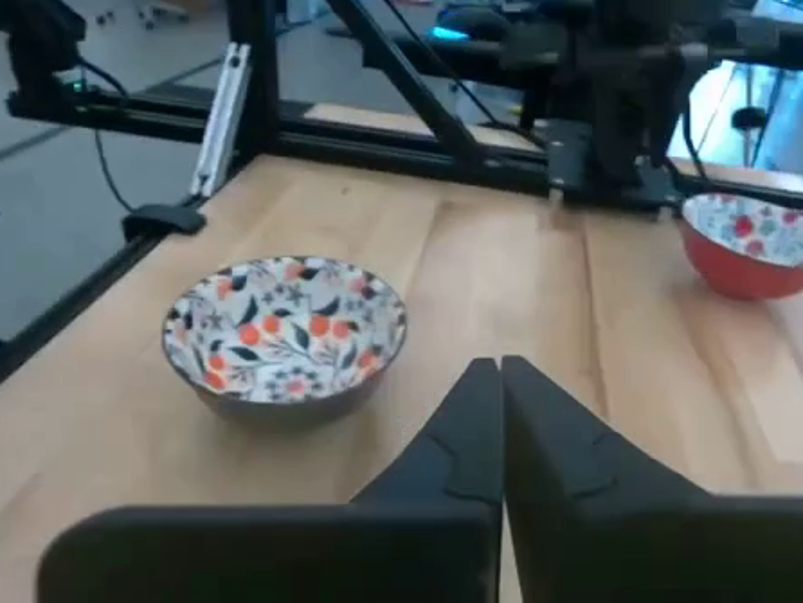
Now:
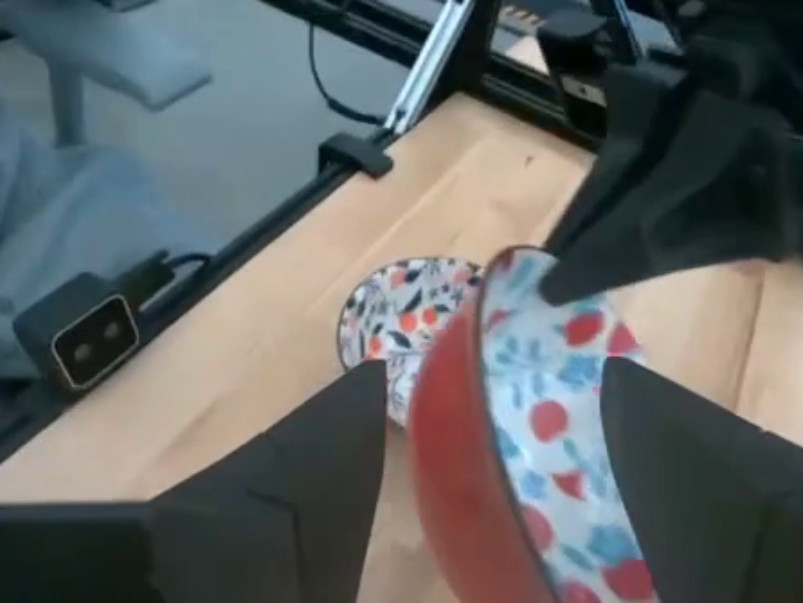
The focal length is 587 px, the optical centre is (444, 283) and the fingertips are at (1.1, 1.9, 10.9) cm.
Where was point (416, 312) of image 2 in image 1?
[256, 322]
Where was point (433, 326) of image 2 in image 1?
[278, 334]
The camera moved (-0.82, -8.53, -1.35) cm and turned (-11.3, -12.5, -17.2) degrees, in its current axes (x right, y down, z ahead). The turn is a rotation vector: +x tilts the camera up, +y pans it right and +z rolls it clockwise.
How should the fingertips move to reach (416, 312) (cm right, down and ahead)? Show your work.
In image 1: (256, 322)
Lens distortion: small
Corrected for the turn = (256, 322) rotated by (11.3, 12.5, 17.2) degrees = (401, 171)
Parallax in y = 171 - 312 = -141 px
Pixels from centre = 171 - 283 = -112 px
Depth = (focal length * move down - pixels from centre * move ahead) / parallax = (587 * (-8.53) - (-112) * (-1.35)) / (-141) = (-5007.11 - 151.2) / (-141) = -5158.31 / (-141) = 36.6 cm
Right of the camera = (x - centre x) * depth / focal length = (416 - 444) * 36.6 / 587 = -1.7 cm
Down from the camera = (y - centre y) * depth / focal length = (312 - 283) * 36.6 / 587 = 1.8 cm
Offset = (right, down, depth) - fingertips = (-1.7, 1.8, 36.6) - (1.1, 1.9, 10.9) = (-2.8, -0.1, 25.7) cm
Would the fingertips close on that exact spot? no
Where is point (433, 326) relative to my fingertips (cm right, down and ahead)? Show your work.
In image 1: (278, 334)
Lens distortion: small
Corrected for the turn = (278, 334) rotated by (11.3, 12.5, 17.2) degrees = (418, 188)
Parallax in y = 188 - 326 = -138 px
Pixels from centre = 188 - 283 = -95 px
Depth = (focal length * move down - pixels from centre * move ahead) / parallax = (587 * (-8.53) - (-95) * (-1.35)) / (-138) = (-5007.11 - 128.25) / (-138) = -5135.36 / (-138) = 37.2 cm
Right of the camera = (x - centre x) * depth / focal length = (433 - 444) * 37.2 / 587 = -0.7 cm
Down from the camera = (y - centre y) * depth / focal length = (326 - 283) * 37.2 / 587 = 2.7 cm
Offset = (right, down, depth) - fingertips = (-0.7, 2.7, 37.2) - (1.1, 1.9, 10.9) = (-1.8, 0.8, 26.3) cm
Would the fingertips close on that exact spot? no
